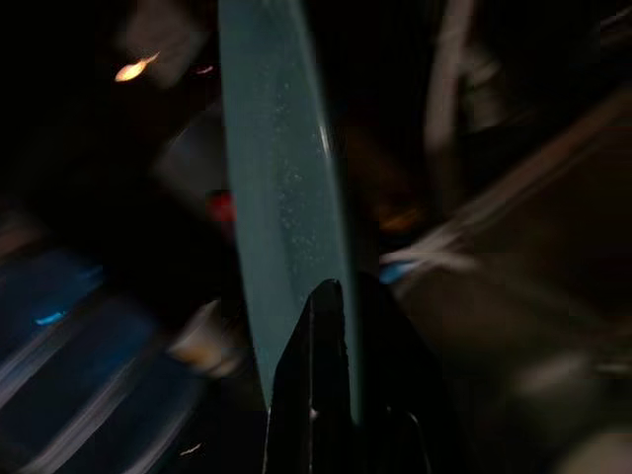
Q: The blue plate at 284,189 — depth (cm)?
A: 18.8
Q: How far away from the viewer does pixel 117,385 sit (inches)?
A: 20.1
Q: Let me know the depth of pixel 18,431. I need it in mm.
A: 477
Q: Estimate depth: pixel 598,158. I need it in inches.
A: 13.8
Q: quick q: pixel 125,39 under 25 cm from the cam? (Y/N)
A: N
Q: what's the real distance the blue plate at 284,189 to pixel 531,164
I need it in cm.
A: 29.5
